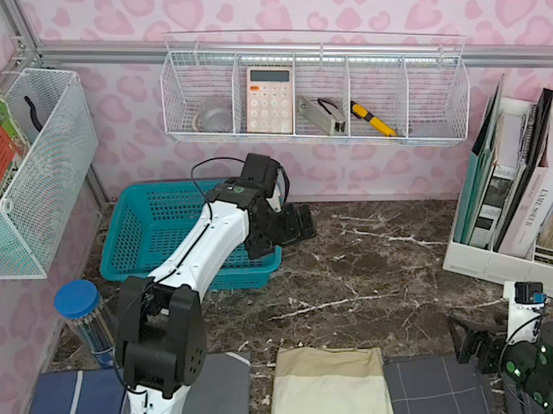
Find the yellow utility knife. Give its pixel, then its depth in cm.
(382, 128), 99.0 cm
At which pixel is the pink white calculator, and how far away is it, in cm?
(269, 111), 96.8 cm
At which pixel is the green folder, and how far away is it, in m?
(479, 167), 0.894 m
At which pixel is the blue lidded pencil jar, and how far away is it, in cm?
(78, 302), 80.8 cm
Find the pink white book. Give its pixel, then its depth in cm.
(525, 227), 101.0 cm
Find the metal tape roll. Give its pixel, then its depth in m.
(218, 122), 0.987 m
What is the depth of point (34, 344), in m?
1.007
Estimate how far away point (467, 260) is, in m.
1.033
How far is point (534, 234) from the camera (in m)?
1.032
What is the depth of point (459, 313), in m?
1.031
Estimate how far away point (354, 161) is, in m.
1.192
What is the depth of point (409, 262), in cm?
111.5
